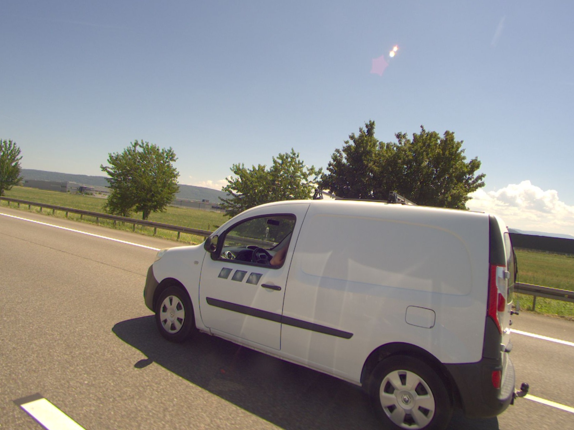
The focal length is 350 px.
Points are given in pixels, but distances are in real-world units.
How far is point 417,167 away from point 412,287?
46.6 feet

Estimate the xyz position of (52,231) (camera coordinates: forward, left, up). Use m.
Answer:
(15.54, 10.06, -0.69)

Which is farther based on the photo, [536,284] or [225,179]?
[225,179]

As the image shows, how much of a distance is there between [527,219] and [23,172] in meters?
56.2

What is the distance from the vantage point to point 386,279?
2852 millimetres

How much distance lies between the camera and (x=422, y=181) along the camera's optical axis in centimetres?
1693

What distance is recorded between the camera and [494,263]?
251cm

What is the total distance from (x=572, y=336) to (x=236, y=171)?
18827 mm

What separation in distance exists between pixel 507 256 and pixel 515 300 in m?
0.30

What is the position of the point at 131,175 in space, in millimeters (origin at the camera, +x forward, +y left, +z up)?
(28969, 12450, 3042)

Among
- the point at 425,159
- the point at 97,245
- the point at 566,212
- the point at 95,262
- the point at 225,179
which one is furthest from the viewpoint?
the point at 225,179

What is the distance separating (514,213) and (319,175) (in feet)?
59.9

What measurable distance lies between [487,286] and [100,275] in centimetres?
732

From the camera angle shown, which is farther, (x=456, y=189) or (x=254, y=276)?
(x=456, y=189)

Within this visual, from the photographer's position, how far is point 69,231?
16430 millimetres

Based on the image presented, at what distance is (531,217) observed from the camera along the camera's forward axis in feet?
8.11

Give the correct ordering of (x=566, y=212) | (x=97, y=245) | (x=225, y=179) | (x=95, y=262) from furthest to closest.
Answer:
(x=225, y=179) > (x=97, y=245) > (x=95, y=262) > (x=566, y=212)

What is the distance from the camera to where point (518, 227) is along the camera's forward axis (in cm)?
252

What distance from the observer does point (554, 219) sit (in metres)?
2.41

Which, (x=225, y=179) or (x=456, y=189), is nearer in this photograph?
(x=456, y=189)

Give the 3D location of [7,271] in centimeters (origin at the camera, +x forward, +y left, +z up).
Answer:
(682, 527, -102)

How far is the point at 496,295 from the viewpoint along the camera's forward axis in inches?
96.4

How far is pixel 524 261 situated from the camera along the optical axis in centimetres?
243
